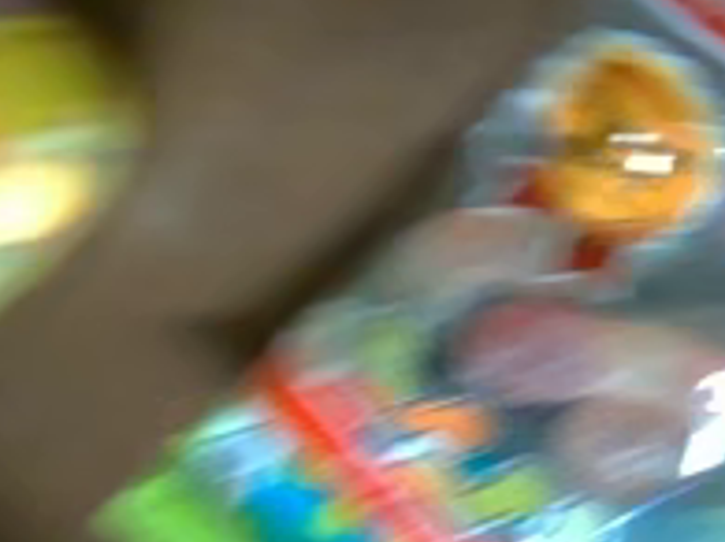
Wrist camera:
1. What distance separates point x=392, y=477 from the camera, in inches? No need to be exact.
6 in
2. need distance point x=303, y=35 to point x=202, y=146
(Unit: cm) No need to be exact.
2 cm
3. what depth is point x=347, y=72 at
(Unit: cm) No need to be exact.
16 cm
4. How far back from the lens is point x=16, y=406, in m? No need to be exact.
0.20 m
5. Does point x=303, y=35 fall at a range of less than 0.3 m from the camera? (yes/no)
yes
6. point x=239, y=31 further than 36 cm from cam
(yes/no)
no
